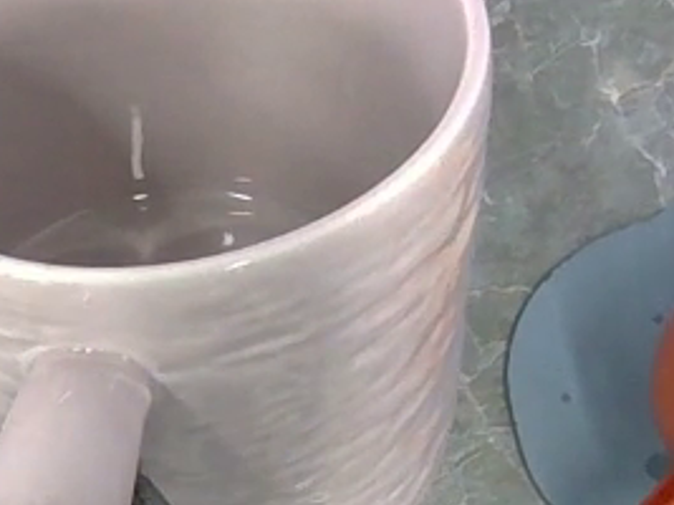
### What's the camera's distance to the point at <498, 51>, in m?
Seen from the camera, the point at <498, 51> lies at a depth of 0.31 meters.

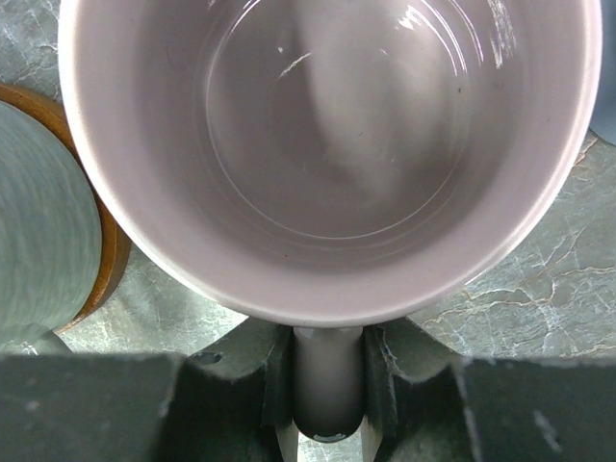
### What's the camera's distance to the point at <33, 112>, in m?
Seen from the camera, the point at <33, 112> lies at a depth of 0.16 meters.

